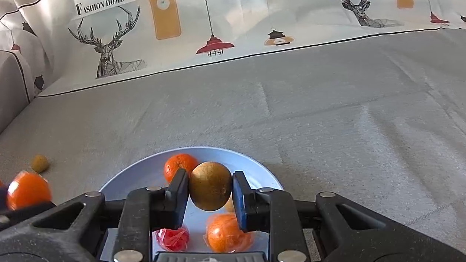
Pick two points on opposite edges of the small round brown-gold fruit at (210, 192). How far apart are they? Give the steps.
True size ≈ 2.5 cm
Edge pixels: (210, 161), (210, 210)
Size in pixels = 210 - 161 = 49 px
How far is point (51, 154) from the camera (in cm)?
39.1
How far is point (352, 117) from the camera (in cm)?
33.5
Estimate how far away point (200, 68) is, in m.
0.531
